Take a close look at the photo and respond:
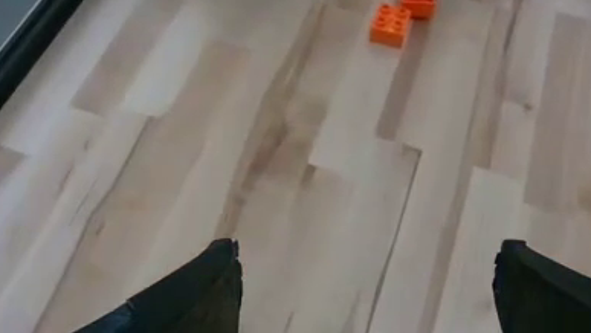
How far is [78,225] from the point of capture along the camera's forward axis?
15.60 inches

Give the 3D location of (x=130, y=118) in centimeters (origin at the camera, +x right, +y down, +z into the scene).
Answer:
(-14.3, -4.2, 43.9)

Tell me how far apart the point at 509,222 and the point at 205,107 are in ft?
0.894

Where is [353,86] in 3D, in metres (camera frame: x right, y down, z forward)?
(0.053, -0.072, 0.446)

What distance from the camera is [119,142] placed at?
0.428m

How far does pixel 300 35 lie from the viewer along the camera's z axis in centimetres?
47.4

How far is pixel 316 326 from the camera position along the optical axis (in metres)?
0.352

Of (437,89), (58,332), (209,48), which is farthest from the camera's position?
(209,48)

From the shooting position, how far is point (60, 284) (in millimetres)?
375

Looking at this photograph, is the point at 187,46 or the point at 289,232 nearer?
the point at 289,232

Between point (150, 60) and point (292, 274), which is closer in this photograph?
point (292, 274)

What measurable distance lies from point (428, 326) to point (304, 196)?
0.136 m

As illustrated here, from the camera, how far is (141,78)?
45.8 centimetres

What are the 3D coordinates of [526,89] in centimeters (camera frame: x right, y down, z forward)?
(20.9, -7.0, 43.6)

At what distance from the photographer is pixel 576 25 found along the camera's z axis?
468mm

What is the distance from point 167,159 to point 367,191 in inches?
6.62

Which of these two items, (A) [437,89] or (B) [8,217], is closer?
(B) [8,217]

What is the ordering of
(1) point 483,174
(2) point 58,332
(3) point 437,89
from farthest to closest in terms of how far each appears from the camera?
(3) point 437,89 > (1) point 483,174 > (2) point 58,332

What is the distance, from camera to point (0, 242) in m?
0.392

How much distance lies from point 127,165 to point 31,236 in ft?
0.292

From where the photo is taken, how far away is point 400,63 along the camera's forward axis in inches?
17.91

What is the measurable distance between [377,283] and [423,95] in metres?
0.176

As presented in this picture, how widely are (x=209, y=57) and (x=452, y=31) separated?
0.232 m
